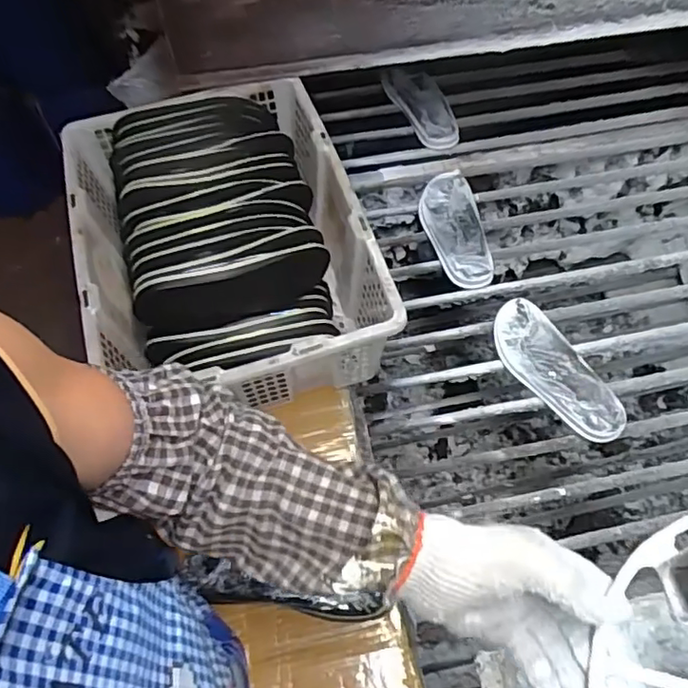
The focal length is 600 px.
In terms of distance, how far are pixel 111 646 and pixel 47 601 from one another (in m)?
0.06

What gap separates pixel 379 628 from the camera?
650 mm

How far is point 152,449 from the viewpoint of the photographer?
1.297ft

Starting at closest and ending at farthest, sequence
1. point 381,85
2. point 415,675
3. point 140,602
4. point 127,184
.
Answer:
point 140,602, point 415,675, point 127,184, point 381,85

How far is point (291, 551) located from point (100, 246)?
546 mm

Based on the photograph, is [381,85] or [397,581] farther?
[381,85]

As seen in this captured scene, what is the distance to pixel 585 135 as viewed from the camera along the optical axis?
1.15 metres

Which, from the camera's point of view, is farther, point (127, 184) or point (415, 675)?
point (127, 184)

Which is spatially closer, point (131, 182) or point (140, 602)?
point (140, 602)

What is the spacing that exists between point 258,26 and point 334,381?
0.52 m

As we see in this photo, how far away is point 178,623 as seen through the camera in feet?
1.26

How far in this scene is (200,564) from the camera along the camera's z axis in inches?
26.64

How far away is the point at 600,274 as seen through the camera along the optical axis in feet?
3.15

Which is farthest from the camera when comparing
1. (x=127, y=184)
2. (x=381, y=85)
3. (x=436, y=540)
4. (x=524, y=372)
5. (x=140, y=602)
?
(x=381, y=85)

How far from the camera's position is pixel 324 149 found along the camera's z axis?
82.0cm

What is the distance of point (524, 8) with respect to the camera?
901 millimetres

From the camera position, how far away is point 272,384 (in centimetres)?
72.6

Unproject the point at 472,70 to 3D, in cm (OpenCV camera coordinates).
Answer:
(25.4, -53.9, 118.1)

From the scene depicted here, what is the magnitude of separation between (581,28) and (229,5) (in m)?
0.55

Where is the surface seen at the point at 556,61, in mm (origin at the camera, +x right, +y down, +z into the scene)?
(426, -567, 1200)

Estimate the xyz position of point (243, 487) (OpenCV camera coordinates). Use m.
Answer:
(-0.075, 0.107, 0.446)

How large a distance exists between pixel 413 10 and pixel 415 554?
79.1cm
